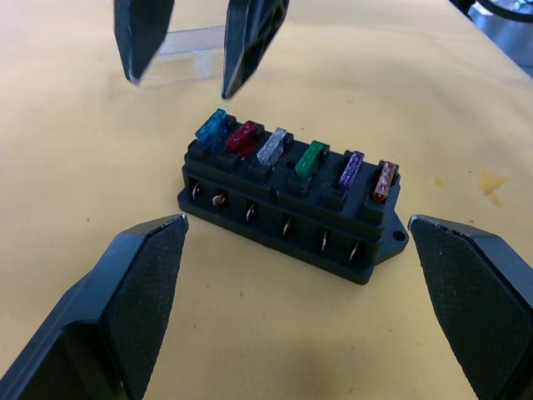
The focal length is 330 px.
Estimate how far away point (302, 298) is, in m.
0.134
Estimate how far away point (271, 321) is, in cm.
12.7
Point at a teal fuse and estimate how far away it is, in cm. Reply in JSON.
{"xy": [213, 129], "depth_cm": 15.0}
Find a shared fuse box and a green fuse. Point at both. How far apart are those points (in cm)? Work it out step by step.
Shared fuse box: at (310, 202), depth ≈ 13.0 cm
Green fuse: at (306, 168), depth ≈ 13.3 cm
Gap across the image ≈ 1.4 cm
Depth gap = 13.3 - 13.0 = 0.3 cm
Distance = sqrt(gap across the image^2 + depth gap^2) = sqrt(1.4^2 + 0.3^2) = 1.4 cm
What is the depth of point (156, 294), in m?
0.077
